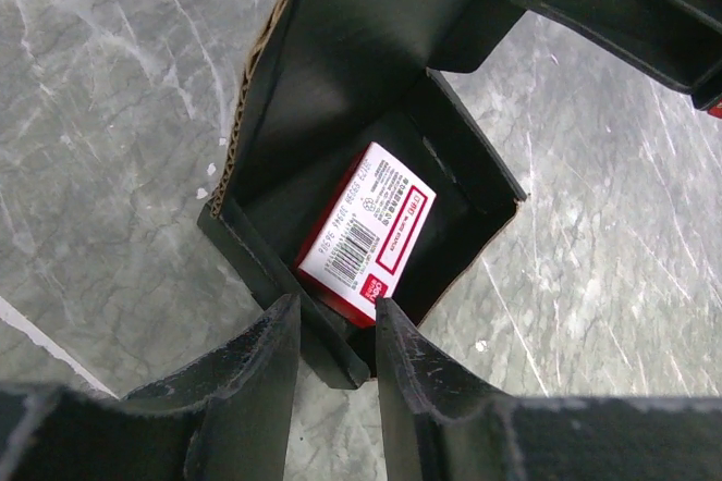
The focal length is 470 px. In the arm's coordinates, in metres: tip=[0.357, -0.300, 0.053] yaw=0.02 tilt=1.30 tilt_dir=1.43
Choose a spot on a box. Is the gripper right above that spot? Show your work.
Box: at (359, 243)
Going straight down, the gripper lands at: (319, 312)
Gap right in the image ≈ 0.018 m
Gap up in the image ≈ 0.030 m
Image right, in the arm's axes = (cos(yaw), sin(yaw)) = (cos(0.02), sin(0.02)) = (1.000, 0.020)
Image up, in the arm's axes = (-sin(yaw), cos(yaw)) = (-0.020, 1.000)
Move = gap right × image right + gap up × image up = 0.018 × (1.000, 0.020) + 0.030 × (-0.020, 1.000) = (0.017, 0.030) m
New position = tip + move = (0.357, -0.300) + (0.017, 0.030) = (0.374, -0.270) m
Distance to move = √(0.017² + 0.030²) = 0.034 m
Lined up (within 0.02 m)? 0.034 ≥ 0.02, so no
